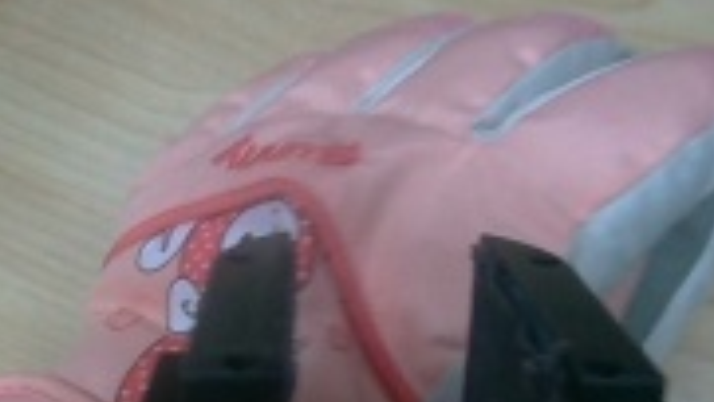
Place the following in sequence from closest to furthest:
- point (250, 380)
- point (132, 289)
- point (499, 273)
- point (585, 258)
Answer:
point (250, 380)
point (499, 273)
point (585, 258)
point (132, 289)

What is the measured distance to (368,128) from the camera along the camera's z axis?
14.5 cm

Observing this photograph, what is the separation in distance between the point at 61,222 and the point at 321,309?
0.148 m

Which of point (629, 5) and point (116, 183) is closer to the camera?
point (116, 183)

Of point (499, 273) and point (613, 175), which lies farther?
point (613, 175)

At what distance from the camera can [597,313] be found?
0.277 feet

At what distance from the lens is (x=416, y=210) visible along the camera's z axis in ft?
0.394

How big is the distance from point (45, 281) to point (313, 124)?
0.113 m

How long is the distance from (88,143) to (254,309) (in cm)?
18.1

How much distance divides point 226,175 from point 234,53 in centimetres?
12.6

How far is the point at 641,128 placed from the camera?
5.07 inches

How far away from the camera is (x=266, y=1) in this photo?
0.921 feet

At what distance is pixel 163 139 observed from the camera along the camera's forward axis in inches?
9.90

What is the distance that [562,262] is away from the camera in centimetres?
9.7

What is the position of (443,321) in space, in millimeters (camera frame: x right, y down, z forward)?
(11, 15, 109)

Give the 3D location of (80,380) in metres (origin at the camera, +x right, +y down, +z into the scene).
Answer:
(-0.042, 0.027, 0.127)

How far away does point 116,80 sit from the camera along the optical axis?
0.864 ft

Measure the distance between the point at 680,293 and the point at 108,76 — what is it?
0.578ft

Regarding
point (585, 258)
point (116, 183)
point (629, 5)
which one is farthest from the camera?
point (629, 5)

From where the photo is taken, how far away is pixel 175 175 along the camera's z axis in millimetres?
162

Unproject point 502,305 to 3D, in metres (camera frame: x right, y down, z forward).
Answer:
(0.015, 0.011, 0.090)

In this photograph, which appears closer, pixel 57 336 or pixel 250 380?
pixel 250 380
